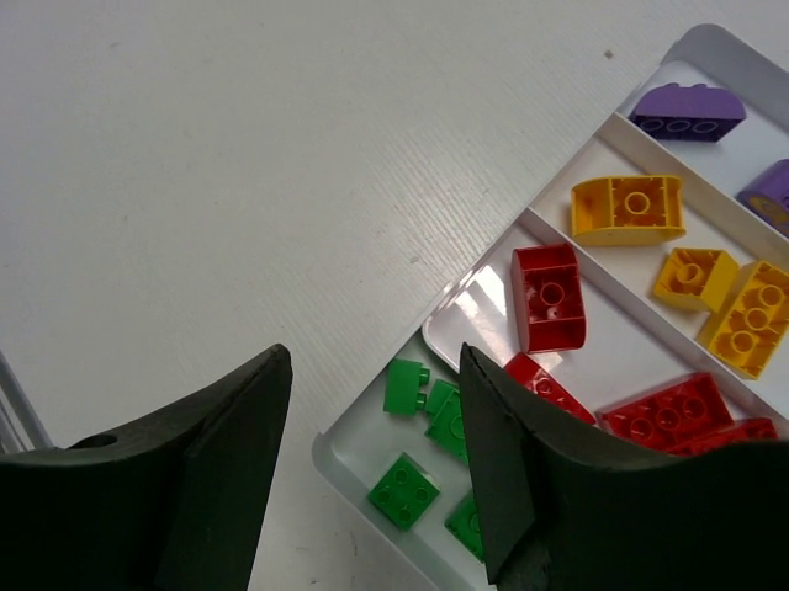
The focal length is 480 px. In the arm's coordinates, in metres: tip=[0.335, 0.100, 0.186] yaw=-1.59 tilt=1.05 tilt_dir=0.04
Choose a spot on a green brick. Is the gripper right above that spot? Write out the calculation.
Green brick: at (407, 376)
Going straight down, the gripper lands at: (408, 369)
Error right in the picture ~ 0.000 m
Error up in the picture ~ -0.004 m
Picture right, in the arm's axes = (cos(yaw), sin(yaw)) = (cos(-1.59), sin(-1.59)) = (-0.019, -1.000)
Picture up, in the arm's axes = (-sin(yaw), cos(yaw)) = (1.000, -0.019)
Move = error right * picture right + error up * picture up = 0.000 * (-0.019, -1.000) + (-0.004) * (1.000, -0.019) = (-0.004, 0.000) m
New position = tip + move = (0.335, 0.100) + (-0.004, 0.000) = (0.331, 0.100) m
Length of the move = sqrt((-0.004)**2 + 0.000**2) = 0.004 m
Lined up (within 0.02 m)? 0.004 < 0.02, so yes
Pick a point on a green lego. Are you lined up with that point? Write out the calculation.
Green lego: at (407, 489)
Going straight down, the gripper lands at: (408, 369)
Error right in the picture ~ -0.001 m
Error up in the picture ~ -0.072 m
Picture right, in the arm's axes = (cos(yaw), sin(yaw)) = (cos(-1.59), sin(-1.59)) = (-0.019, -1.000)
Picture up, in the arm's axes = (-sin(yaw), cos(yaw)) = (1.000, -0.019)
Move = error right * picture right + error up * picture up = -0.001 * (-0.019, -1.000) + (-0.072) * (1.000, -0.019) = (-0.072, 0.002) m
New position = tip + move = (0.335, 0.100) + (-0.072, 0.002) = (0.263, 0.102) m
Length of the move = sqrt((-0.072)**2 + 0.002**2) = 0.072 m
Lined up (within 0.02 m)? 0.072 >= 0.02, so no
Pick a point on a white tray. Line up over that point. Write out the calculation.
White tray: at (639, 347)
Going straight down, the gripper lands at: (408, 369)
Error right in the picture ~ 0.144 m
Error up in the picture ~ 0.015 m
Picture right, in the arm's axes = (cos(yaw), sin(yaw)) = (cos(-1.59), sin(-1.59)) = (-0.019, -1.000)
Picture up, in the arm's axes = (-sin(yaw), cos(yaw)) = (1.000, -0.019)
Move = error right * picture right + error up * picture up = 0.144 * (-0.019, -1.000) + 0.015 * (1.000, -0.019) = (0.012, -0.144) m
New position = tip + move = (0.335, 0.100) + (0.012, -0.144) = (0.347, -0.044) m
Length of the move = sqrt(0.012**2 + (-0.144)**2) = 0.144 m
Lined up already (within 0.02 m)? 0.144 >= 0.02, so no
